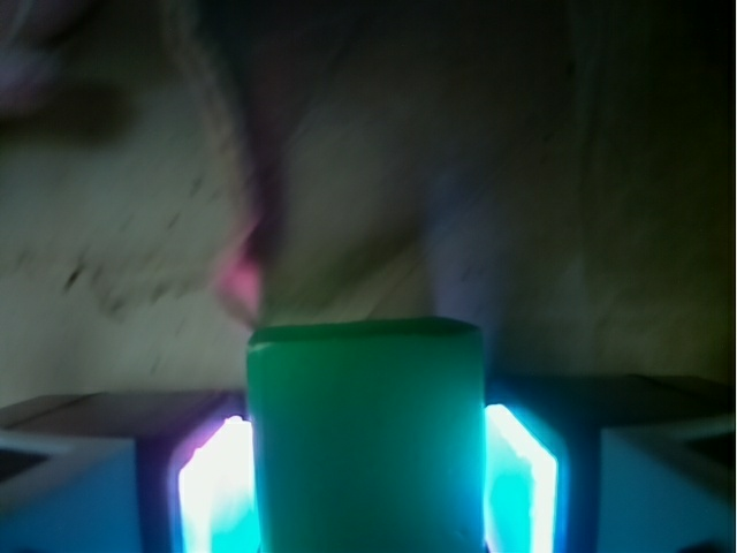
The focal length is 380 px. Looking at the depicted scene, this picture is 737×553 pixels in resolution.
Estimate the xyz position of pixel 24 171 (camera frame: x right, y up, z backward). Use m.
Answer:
(-0.061, 0.021, -0.065)

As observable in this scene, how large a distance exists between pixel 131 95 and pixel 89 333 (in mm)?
45

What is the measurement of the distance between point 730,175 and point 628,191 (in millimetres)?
33

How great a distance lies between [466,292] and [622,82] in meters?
0.06

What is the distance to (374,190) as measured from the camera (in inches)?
2.85

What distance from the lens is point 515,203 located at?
0.07 m

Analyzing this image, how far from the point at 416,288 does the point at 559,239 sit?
32mm

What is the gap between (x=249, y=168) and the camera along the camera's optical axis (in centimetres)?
7.0

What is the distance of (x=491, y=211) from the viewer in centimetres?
7.5

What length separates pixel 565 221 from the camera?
77mm

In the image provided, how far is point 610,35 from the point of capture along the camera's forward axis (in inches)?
3.01

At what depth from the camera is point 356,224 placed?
0.07m

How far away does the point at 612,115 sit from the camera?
0.08 metres

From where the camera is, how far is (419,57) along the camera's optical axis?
73 mm

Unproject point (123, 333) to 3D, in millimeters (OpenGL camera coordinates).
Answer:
(-41, -10, -68)

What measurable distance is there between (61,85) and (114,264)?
0.04 metres

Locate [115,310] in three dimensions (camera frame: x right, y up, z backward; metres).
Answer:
(-0.043, -0.005, -0.068)

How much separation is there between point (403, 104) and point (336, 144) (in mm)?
15
